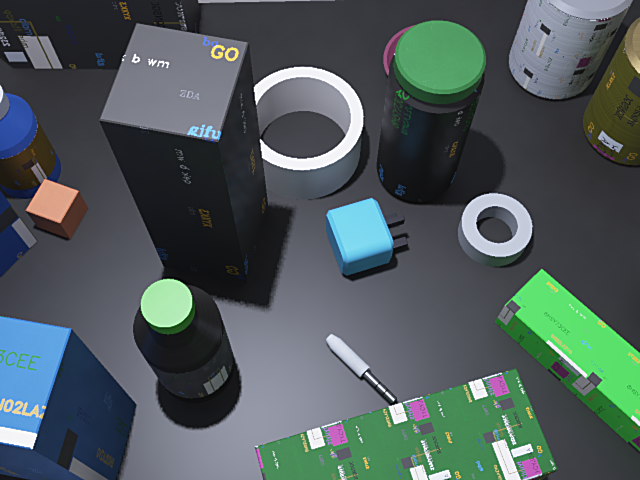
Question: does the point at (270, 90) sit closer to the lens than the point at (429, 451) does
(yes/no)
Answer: no

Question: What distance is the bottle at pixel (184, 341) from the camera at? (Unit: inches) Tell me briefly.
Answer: 19.1 in.

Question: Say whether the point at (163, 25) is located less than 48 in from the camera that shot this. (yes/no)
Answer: yes

